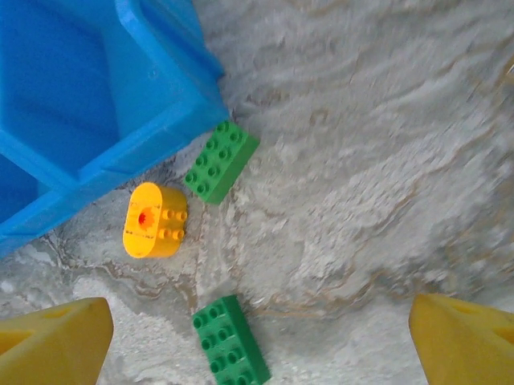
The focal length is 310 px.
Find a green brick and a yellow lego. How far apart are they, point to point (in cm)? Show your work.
Green brick: pixel (230, 349), depth: about 21.6 cm
Yellow lego: pixel (157, 208), depth: about 25.3 cm
Difference in the image plane: about 11.4 cm
Depth difference = 25.3 - 21.6 = 3.7 cm
Distance = sqrt(difference in the image plane^2 + depth difference^2) = sqrt(11.4^2 + 3.7^2) = 12.0 cm
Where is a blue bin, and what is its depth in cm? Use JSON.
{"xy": [109, 87], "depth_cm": 35.3}
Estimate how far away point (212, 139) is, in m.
0.251
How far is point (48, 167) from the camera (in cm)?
25.5
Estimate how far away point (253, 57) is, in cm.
27.4
